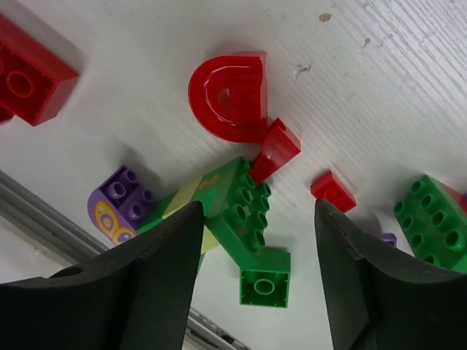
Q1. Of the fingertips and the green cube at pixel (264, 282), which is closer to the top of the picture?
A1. The fingertips

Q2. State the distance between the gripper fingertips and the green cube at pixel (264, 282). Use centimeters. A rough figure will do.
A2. Roughly 9cm

